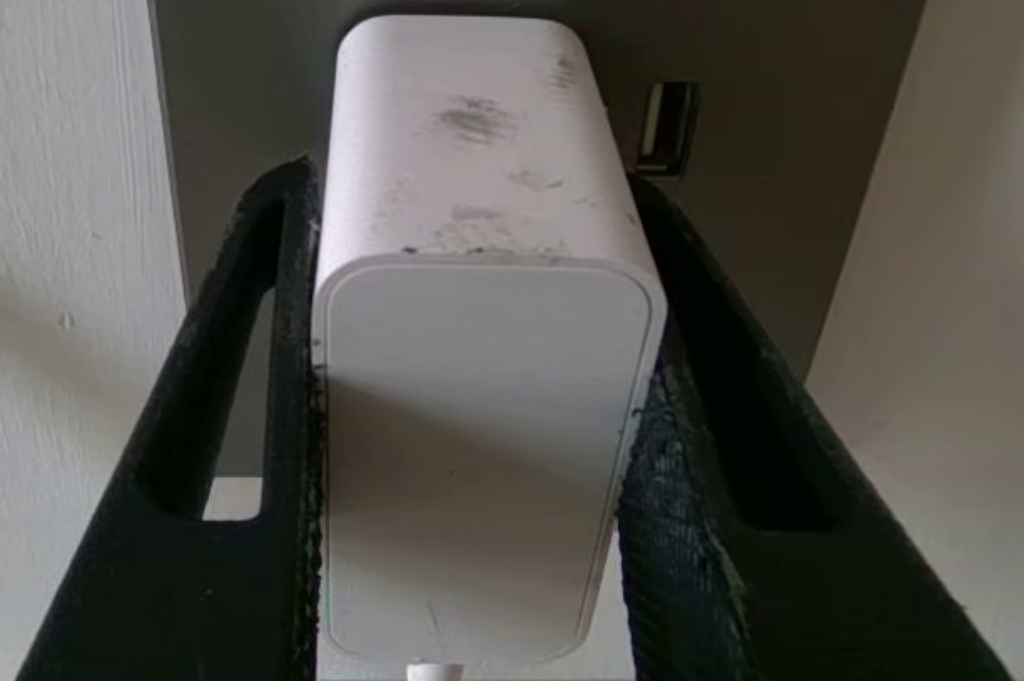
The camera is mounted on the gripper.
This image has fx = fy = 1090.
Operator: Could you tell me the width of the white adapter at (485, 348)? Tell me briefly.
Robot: The white adapter at (485, 348) measures 3.0 centimeters across.
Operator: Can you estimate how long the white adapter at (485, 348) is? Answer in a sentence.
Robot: Tip to tip, the white adapter at (485, 348) measures about 7.3 centimeters.
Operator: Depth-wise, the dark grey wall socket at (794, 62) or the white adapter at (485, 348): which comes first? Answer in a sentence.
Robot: Of the dark grey wall socket at (794, 62) and the white adapter at (485, 348), the one in front from the camera's view is the white adapter.
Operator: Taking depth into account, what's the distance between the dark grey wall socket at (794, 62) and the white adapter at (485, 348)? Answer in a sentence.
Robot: The vector from the dark grey wall socket at (794, 62) to the white adapter at (485, 348) has a length of 5.8 centimeters.
